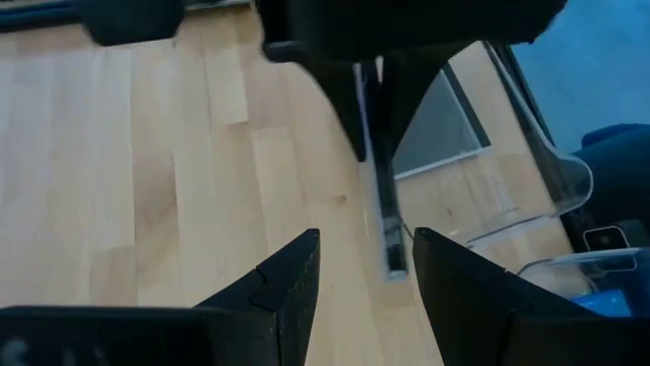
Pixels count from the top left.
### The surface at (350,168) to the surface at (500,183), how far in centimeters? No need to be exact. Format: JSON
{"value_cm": 18}

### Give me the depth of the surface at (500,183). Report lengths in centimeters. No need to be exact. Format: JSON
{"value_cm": 39}

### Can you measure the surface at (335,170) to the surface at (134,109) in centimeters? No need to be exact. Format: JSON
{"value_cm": 26}

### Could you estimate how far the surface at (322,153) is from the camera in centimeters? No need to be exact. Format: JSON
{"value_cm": 40}

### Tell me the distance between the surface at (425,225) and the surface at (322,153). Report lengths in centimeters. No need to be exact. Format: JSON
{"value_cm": 15}

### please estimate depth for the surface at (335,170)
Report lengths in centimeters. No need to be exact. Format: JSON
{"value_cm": 39}

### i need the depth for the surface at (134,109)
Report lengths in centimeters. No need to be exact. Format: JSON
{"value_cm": 40}

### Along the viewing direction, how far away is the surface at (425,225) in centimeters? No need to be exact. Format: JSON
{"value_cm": 37}

